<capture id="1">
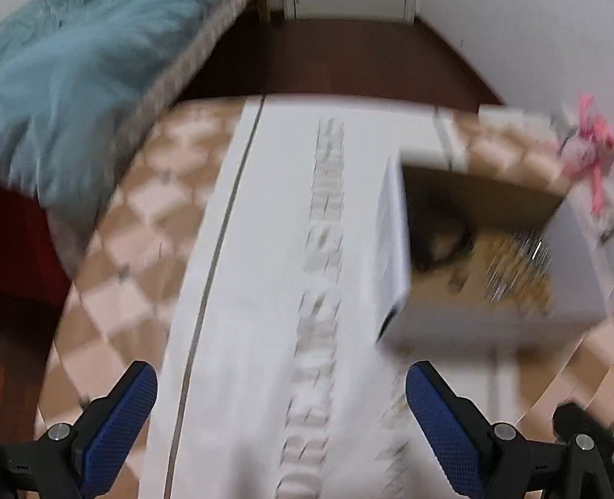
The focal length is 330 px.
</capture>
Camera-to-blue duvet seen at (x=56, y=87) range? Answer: 25.5 cm.
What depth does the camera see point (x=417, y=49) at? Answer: 156.5 cm.
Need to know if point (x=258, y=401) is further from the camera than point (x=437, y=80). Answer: No.
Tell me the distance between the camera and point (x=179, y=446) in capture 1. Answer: 17.8 cm.
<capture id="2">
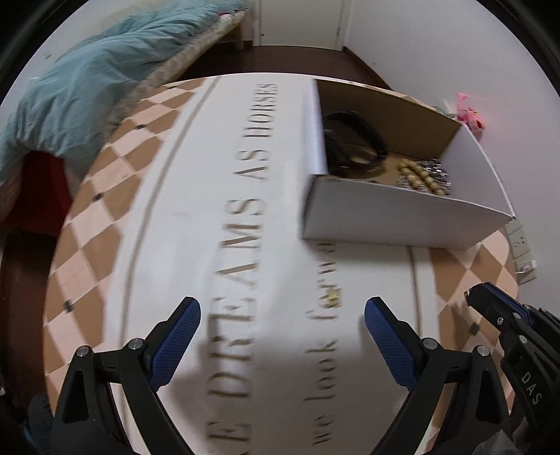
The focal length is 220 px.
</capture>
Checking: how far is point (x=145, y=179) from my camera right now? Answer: 17.8 cm.
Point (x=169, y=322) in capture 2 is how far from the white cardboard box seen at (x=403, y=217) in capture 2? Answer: 14.1 cm.
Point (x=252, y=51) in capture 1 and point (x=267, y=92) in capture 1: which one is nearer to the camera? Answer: Point (x=267, y=92) in capture 1.
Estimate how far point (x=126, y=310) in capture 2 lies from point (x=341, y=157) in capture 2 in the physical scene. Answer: 21.1 cm.
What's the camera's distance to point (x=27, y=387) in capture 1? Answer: 58.5 cm.
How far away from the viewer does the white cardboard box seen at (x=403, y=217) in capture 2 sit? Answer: 11.8 cm.
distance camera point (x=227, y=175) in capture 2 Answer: 18.0 cm.
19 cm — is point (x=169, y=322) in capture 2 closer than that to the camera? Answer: Yes.
